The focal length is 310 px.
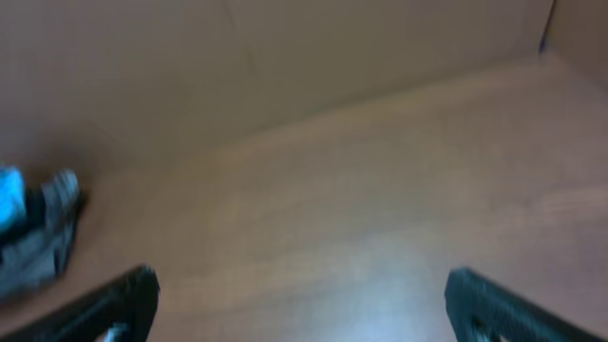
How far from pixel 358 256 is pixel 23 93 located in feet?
2.582

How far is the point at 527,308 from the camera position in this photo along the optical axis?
66mm

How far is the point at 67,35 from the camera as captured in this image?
1.923ft

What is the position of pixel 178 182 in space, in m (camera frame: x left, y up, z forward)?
(0.319, -0.034, 0.796)

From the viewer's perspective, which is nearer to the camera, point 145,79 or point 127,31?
point 127,31

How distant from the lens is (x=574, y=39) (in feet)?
2.084

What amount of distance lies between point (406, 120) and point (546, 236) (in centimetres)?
35.1

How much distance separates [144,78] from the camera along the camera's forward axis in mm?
672

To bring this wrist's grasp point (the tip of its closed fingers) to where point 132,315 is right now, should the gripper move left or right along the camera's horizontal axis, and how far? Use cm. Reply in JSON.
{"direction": "left", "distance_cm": 4.5}

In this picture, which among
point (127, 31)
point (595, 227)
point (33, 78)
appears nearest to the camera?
point (595, 227)

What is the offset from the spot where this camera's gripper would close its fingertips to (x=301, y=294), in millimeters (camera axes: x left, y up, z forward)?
(-1, -175, 425)

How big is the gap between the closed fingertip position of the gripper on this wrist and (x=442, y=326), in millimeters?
434

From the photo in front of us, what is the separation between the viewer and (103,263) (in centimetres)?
69.0

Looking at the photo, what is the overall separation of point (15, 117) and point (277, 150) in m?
0.613

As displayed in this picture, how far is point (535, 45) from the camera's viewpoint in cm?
71.8

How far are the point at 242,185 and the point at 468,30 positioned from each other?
24.17 inches

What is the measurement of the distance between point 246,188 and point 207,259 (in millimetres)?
178

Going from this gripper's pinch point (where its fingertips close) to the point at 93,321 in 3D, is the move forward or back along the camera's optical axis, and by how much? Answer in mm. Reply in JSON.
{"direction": "back", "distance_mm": 28}

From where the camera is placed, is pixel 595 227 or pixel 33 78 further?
pixel 33 78

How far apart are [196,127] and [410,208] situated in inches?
21.83

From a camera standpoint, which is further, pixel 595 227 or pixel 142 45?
pixel 142 45

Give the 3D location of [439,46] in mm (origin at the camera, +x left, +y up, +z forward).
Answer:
(-314, 281, 697)

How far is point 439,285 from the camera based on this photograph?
1.531ft

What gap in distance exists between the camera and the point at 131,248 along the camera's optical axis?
69.5 cm

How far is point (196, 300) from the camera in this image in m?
0.565

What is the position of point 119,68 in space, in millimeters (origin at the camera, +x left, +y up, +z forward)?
(386, 214, 648)

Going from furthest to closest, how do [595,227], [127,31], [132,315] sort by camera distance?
[127,31] → [595,227] → [132,315]
